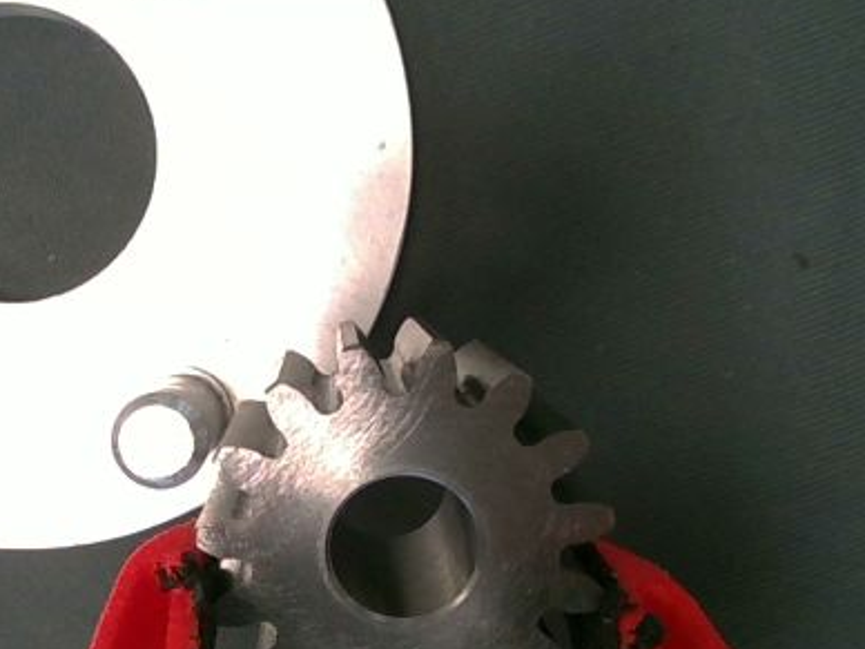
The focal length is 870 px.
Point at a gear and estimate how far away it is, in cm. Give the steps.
Pixel: (409, 616)
Edges: (234, 418), (546, 633)
Span in pixels = √((546 − 234)² + (633 − 418)²) = 379 px
Physical span ≈ 3.8 cm
Depth = focal length × physical span ÷ span in pixels = 870 × 3.8 ÷ 379 = 8.7 cm
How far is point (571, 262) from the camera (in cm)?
15.1
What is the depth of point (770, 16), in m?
0.147
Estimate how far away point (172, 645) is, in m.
0.077
